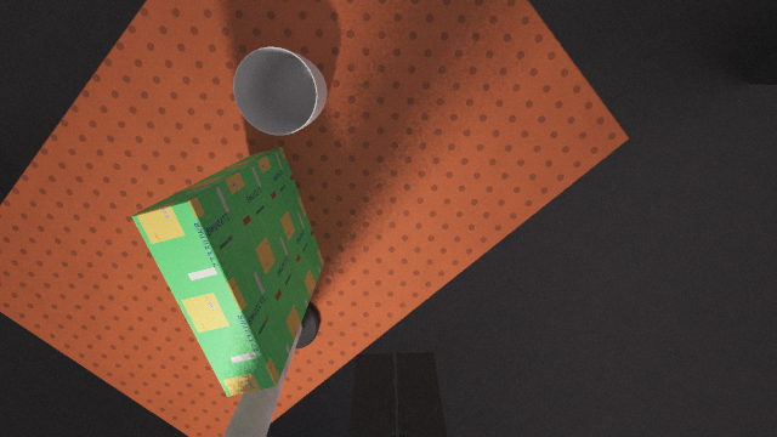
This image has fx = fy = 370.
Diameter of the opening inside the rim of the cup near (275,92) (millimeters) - 85 millimeters
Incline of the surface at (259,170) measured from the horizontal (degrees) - 90 degrees
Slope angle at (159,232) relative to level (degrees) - 0 degrees
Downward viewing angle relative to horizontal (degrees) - 70 degrees
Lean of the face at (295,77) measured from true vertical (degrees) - 90 degrees
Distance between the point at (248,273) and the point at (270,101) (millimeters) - 249 millimeters
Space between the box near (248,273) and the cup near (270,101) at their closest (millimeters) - 31 millimeters
